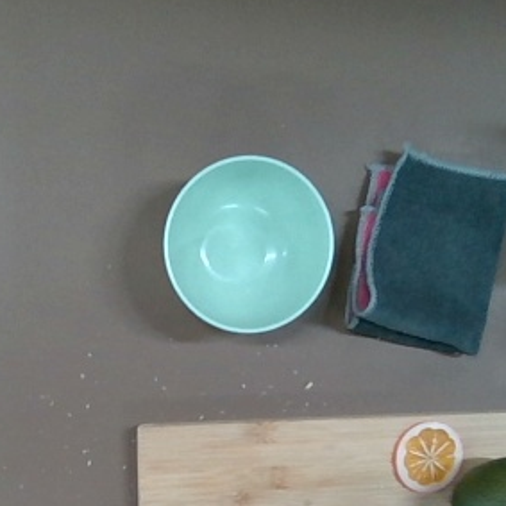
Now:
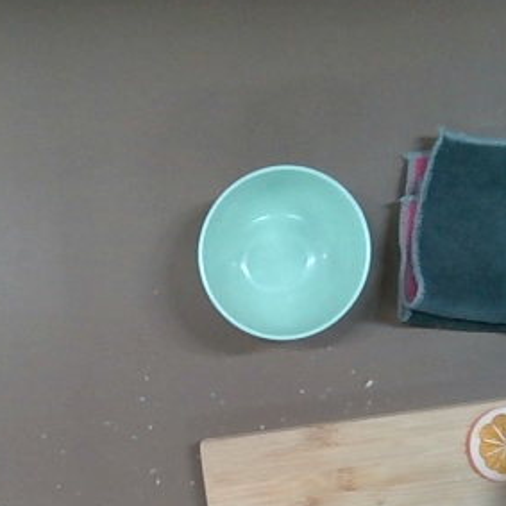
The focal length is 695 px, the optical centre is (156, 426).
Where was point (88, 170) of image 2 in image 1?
[52, 128]
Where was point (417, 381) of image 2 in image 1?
[354, 388]
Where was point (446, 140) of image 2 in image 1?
[409, 158]
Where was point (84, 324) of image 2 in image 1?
[30, 290]
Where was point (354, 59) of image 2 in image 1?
[333, 62]
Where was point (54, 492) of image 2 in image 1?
out of view
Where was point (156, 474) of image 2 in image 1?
[88, 455]
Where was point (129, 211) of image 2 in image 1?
[91, 178]
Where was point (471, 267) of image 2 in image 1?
[418, 284]
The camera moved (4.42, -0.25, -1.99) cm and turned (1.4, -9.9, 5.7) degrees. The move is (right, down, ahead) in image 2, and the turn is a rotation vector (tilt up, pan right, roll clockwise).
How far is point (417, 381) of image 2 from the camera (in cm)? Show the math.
Same point in image 1: (354, 388)
Lens distortion: small
With the camera's turn undone = (354, 388) rotated by (-1.4, 9.9, -5.7) degrees = (487, 376)
Disparity in x = 487 − 417 = 70 px
Pixels from centre = 487 − 156 = 331 px
Depth = (focal length × move right − pixels from centre × move ahead) / disparity = (695 × 4.42 − 331 × (-1.99)) / 70 = (3071.9 − (-658.69)) / 70 = 3730.59 / 70 = 53.3 cm
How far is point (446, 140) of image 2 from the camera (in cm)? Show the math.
Same point in image 1: (409, 158)
Lens distortion: small
With the camera's turn undone = (409, 158) rotated by (-1.4, 9.9, -5.7) degrees = (522, 125)
Disparity in x = 522 − 446 = 76 px
Pixels from centre = 522 − 156 = 366 px
Depth = (focal length × move right − pixels from centre × move ahead) / disparity = (695 × 4.42 − 366 × (-1.99)) / 76 = (3071.9 − (-728.34)) / 76 = 3800.24 / 76 = 50.0 cm
